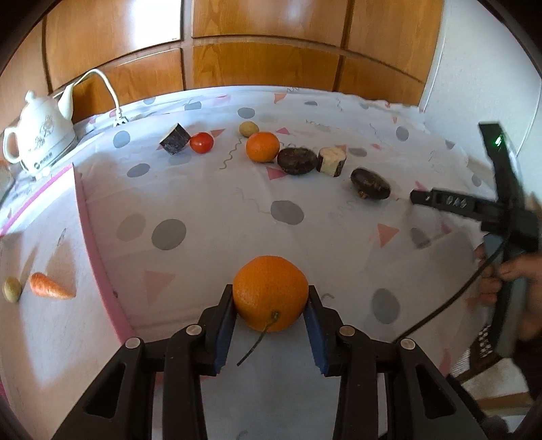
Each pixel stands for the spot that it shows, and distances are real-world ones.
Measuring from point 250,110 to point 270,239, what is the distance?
28.2 centimetres

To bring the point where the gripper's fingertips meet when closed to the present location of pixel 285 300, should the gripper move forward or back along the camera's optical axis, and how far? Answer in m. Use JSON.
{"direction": "back", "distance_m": 0.036}

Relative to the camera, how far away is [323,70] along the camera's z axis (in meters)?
0.40

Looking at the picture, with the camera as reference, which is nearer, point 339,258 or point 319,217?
point 339,258

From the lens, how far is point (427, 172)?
0.28m

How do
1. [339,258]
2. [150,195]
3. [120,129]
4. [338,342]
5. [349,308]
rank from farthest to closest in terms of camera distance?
[120,129] > [150,195] > [339,258] > [349,308] > [338,342]

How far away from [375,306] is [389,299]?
0.02 m

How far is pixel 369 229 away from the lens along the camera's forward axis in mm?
178

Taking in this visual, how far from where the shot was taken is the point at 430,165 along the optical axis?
0.999 ft

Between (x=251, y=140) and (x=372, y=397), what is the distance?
0.24 meters

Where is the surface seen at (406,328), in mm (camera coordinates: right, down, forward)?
(102, 70, 119)

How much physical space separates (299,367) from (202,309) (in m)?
0.07

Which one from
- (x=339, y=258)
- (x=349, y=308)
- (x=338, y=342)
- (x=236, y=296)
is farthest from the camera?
(x=339, y=258)

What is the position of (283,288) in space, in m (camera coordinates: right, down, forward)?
(0.007, 0.025, 0.097)

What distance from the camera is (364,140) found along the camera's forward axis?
1.041 feet

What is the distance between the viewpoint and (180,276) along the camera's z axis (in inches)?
5.32

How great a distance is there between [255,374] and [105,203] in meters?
0.21

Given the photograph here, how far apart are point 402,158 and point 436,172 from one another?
0.278ft

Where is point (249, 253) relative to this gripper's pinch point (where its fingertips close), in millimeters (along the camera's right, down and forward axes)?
(-15, -22, 22)

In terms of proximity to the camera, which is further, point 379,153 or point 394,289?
point 379,153

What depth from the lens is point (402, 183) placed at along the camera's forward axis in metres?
0.24

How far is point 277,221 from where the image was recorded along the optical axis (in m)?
0.17

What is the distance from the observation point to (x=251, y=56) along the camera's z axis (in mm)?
343

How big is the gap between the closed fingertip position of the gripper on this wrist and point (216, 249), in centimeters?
5.1

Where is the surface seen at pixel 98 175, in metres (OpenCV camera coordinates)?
(-0.232, -0.082, 0.202)

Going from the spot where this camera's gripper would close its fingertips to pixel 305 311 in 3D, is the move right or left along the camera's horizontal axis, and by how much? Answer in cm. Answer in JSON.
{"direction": "right", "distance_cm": 1.9}

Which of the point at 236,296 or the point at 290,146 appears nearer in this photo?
the point at 236,296
